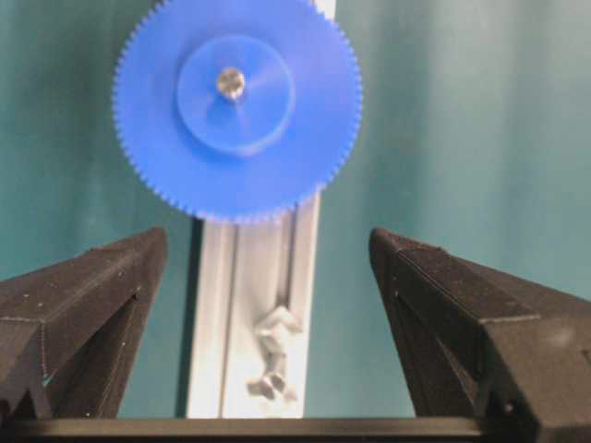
What's the actual width across the metal shaft? [meters]
0.014 meters or so.
